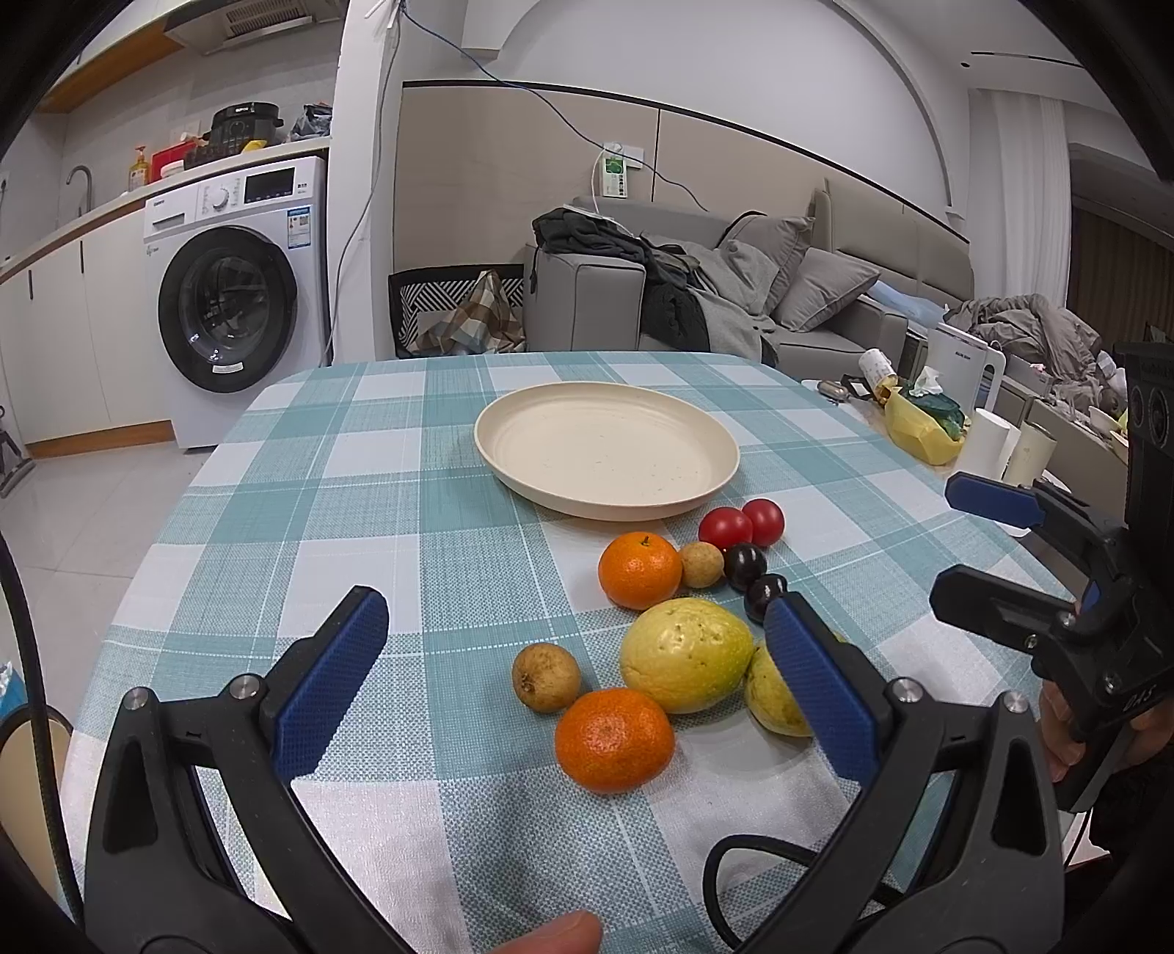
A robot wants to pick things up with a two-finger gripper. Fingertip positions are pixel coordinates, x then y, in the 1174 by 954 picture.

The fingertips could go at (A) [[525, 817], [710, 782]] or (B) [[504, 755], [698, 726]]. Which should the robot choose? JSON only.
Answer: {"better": "B", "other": "slips"}

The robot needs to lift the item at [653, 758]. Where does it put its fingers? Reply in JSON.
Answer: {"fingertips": [[530, 728], [691, 775]]}

